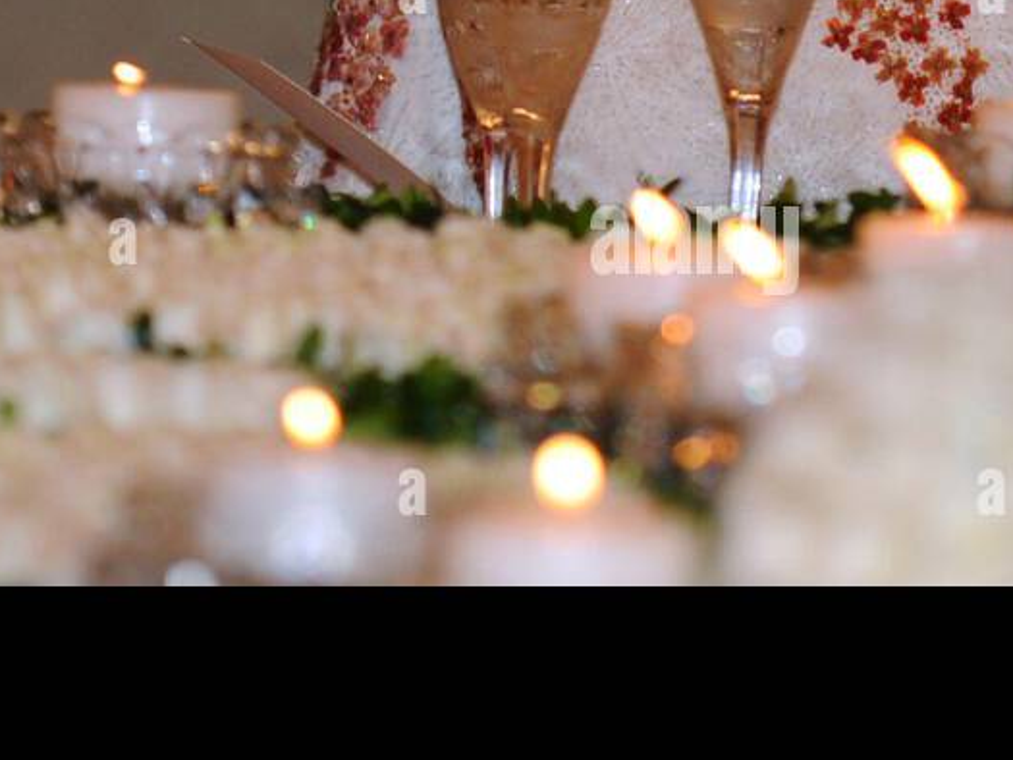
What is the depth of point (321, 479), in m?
2.484
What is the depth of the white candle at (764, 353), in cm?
260.4
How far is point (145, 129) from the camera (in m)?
3.008
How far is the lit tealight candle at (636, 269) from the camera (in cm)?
267.5
